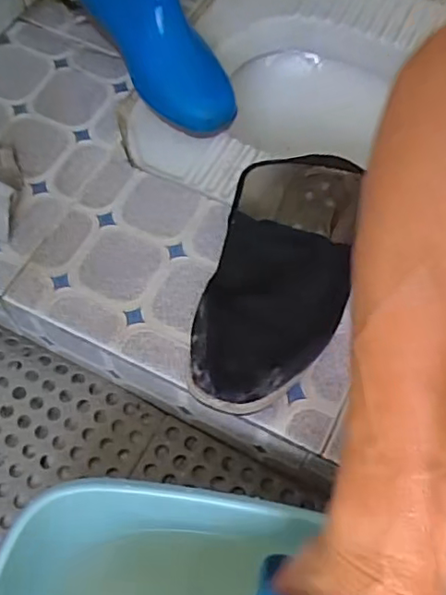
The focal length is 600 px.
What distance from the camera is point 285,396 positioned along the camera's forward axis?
1.545ft

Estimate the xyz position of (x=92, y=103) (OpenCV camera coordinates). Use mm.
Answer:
(-143, -212, 659)

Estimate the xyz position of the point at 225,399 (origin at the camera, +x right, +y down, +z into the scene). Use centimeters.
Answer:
(0.2, 7.7, 44.5)

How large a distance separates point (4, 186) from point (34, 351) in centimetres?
16.7

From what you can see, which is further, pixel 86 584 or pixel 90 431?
pixel 90 431

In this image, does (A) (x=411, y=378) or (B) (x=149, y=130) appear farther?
(B) (x=149, y=130)

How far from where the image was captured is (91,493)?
0.423m

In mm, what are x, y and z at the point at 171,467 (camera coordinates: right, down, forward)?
(-48, 159, 549)

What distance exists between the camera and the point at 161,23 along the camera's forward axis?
604 mm

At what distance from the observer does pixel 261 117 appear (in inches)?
33.73

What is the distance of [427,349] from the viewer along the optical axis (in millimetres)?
267

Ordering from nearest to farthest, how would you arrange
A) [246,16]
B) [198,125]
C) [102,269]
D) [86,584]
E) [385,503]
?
[385,503] < [86,584] < [102,269] < [198,125] < [246,16]

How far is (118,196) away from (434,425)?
0.408m

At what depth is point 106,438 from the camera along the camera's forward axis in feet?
1.836

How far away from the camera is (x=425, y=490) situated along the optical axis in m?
0.260

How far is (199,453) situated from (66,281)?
0.202m

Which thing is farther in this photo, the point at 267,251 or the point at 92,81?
the point at 92,81

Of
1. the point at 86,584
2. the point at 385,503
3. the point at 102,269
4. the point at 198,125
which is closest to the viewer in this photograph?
the point at 385,503

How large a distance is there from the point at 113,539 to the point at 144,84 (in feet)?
1.483

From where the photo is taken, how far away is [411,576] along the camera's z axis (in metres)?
0.260

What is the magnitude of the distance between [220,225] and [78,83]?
0.268 metres

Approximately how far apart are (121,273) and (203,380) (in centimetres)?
14.9

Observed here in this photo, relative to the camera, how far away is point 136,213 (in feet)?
1.888
